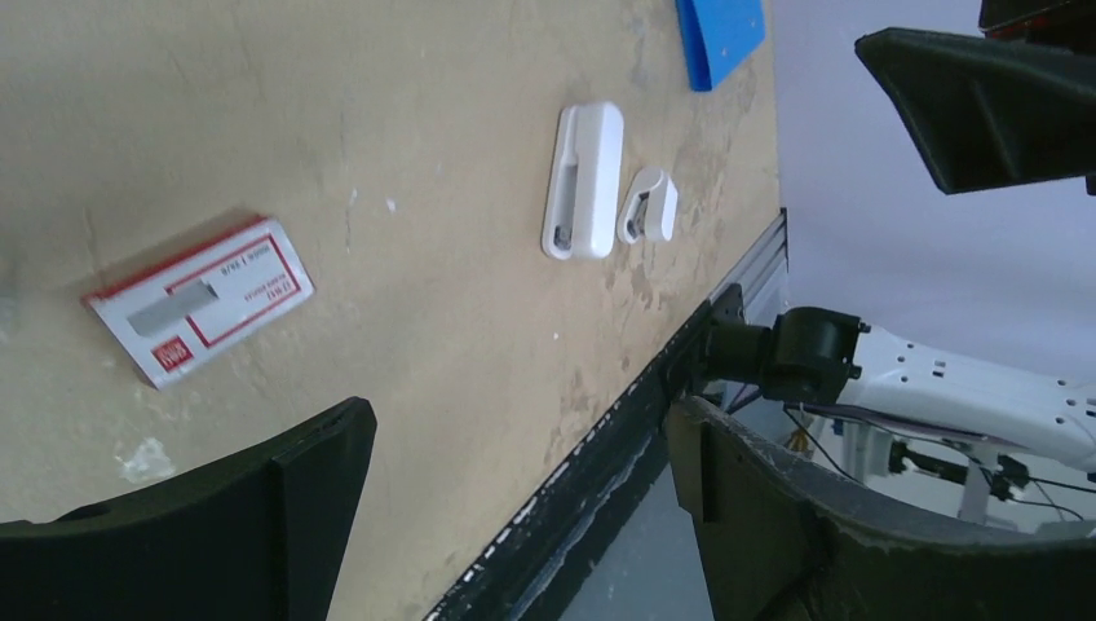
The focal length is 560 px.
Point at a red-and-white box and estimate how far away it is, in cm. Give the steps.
Pixel: (188, 307)
Endpoints: (178, 255), (227, 347)
Apparent size = sqrt((227 - 178)**2 + (347 - 255)**2) = 104 px
Actual size ~ 3.8 cm
Distance from the camera = focal length * actual size / apparent size = 560 * 3.8 / 104 = 20.5 cm
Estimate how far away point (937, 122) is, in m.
0.203
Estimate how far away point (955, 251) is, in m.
0.680
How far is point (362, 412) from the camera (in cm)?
13.8
